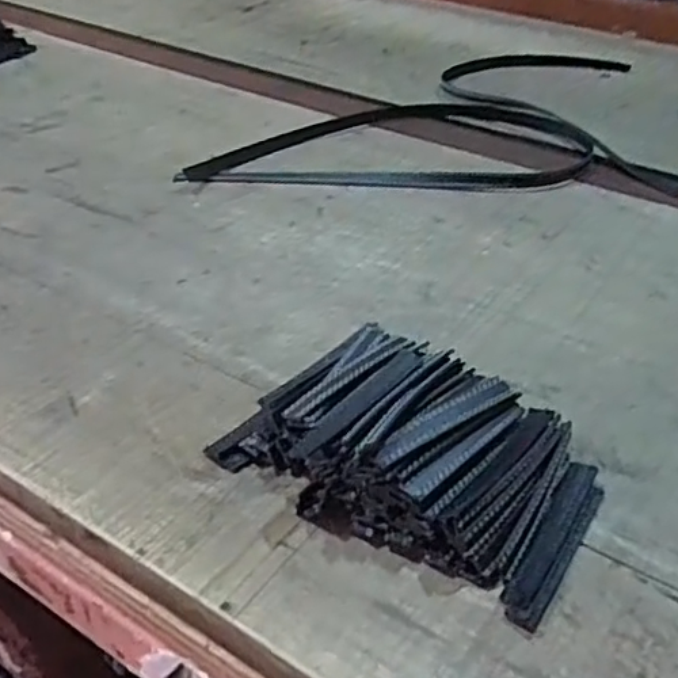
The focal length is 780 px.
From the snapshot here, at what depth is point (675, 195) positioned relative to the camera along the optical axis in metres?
0.67

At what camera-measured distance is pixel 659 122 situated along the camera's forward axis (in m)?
0.83

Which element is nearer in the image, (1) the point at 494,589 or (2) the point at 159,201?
(1) the point at 494,589

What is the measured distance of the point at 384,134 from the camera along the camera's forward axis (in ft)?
2.48

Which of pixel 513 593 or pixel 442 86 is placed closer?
pixel 513 593

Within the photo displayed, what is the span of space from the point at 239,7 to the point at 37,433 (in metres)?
0.92

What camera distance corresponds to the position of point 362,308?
513mm

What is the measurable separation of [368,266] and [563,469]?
0.748ft

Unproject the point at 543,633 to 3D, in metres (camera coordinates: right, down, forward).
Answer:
(0.083, 0.121, 0.322)

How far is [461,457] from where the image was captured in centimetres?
36.4

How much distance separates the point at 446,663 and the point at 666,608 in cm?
10.1

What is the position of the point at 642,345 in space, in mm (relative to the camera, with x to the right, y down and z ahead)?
(189, 4, 489)

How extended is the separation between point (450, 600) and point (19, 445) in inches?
8.93

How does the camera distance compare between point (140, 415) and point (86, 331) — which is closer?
point (140, 415)

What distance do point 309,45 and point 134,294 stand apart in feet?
2.01

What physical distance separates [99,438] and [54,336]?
3.92 inches

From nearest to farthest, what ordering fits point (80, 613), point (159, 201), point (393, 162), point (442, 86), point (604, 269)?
point (80, 613), point (604, 269), point (159, 201), point (393, 162), point (442, 86)

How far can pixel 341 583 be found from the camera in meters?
0.34

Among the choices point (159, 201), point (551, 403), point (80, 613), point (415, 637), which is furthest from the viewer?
point (159, 201)

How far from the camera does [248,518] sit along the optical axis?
0.36m

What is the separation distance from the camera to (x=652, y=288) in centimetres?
54.6

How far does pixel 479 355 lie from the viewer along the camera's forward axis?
481 millimetres

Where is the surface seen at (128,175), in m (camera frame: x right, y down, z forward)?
(-0.183, -0.142, 0.667)
